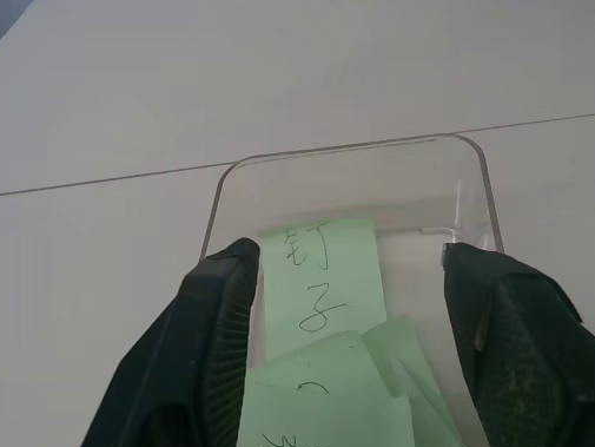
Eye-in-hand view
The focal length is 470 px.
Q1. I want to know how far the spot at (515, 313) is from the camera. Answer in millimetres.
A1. It's 65mm away.

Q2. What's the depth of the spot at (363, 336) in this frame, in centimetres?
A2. 17.7cm, roughly.

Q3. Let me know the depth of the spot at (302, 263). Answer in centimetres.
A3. It's 21.2cm away.

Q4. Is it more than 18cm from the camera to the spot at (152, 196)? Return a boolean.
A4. true

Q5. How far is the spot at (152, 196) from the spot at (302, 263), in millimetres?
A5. Estimated: 113mm.

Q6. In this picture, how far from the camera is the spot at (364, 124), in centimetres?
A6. Approximately 27.0cm.

